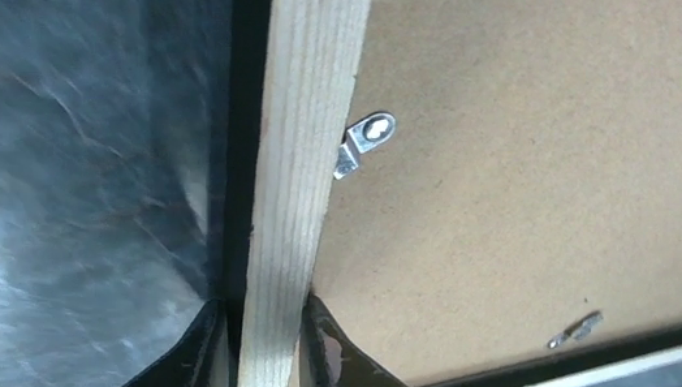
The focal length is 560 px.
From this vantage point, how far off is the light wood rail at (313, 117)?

approx. 105 millimetres

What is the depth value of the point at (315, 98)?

approx. 103 millimetres

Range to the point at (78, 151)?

approx. 102 millimetres

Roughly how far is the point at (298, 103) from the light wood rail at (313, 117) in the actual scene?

approx. 4 millimetres

